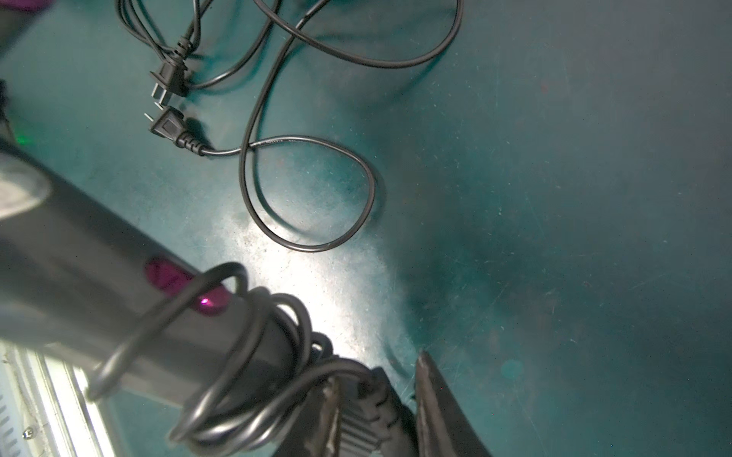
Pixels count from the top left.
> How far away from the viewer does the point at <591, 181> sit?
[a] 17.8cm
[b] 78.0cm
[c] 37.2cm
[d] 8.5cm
a
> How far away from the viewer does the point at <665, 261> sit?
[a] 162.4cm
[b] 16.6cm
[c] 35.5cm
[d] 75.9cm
b
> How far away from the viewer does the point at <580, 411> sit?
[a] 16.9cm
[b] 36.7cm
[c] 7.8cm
a
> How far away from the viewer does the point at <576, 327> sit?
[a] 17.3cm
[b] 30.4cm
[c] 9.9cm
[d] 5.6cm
a
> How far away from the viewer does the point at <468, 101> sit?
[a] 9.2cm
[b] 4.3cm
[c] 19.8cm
c
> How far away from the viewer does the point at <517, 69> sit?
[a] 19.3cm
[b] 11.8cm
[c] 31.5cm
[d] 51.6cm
a
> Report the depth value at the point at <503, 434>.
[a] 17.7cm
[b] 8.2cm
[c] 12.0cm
a
